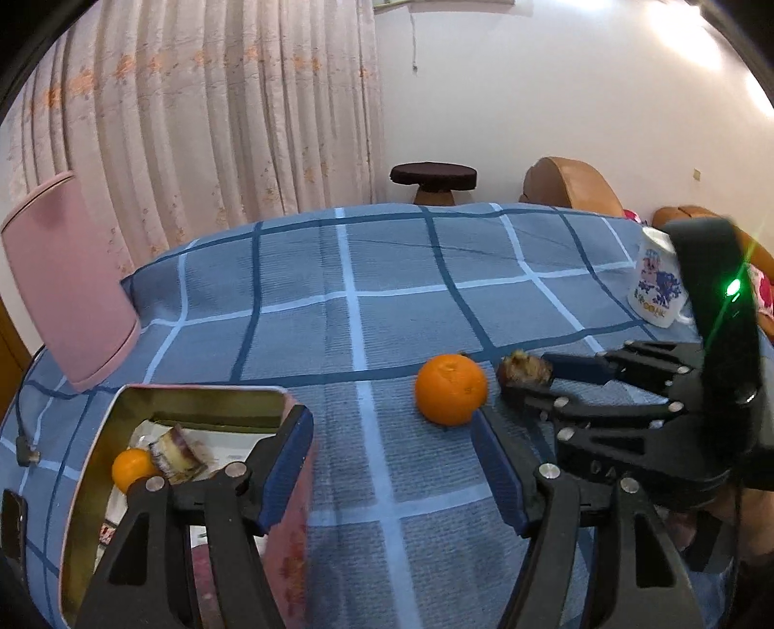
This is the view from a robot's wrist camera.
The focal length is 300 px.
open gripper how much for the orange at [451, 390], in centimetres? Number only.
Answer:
4.6
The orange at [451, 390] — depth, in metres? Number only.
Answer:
0.169
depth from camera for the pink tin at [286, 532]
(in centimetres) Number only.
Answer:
10.3
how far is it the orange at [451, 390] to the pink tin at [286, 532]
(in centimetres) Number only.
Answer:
11.8
